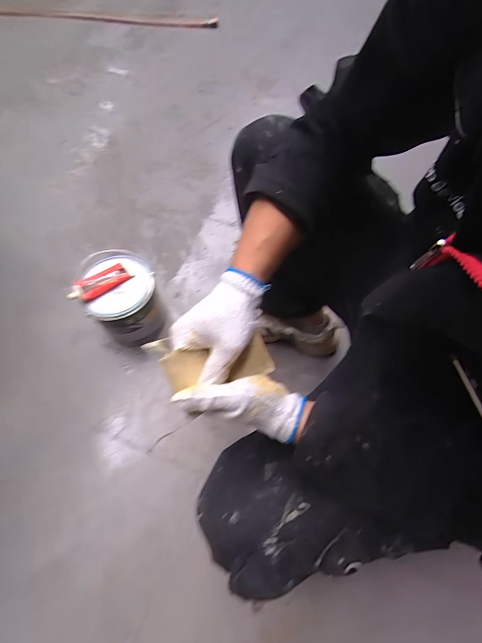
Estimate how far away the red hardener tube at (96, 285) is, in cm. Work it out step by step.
Opposite edges: (68, 298), (126, 269)
Physical span ≈ 13.8 cm
Apparent span = sqrt((126 - 68)^2 + (298 - 269)^2) = 65 px
Focal length ≈ 340 px
Depth = focal length * physical span / apparent span = 340 * 13.8 / 65 = 72.2 cm
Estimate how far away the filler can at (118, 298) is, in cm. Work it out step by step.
Opposite edges: (85, 259), (161, 334)
Physical span ≈ 25.4 cm
Apparent span = sqrt((161 - 85)^2 + (334 - 259)^2) = 107 px
Depth = focal length * physical span / apparent span = 340 * 25.4 / 107 = 80.7 cm
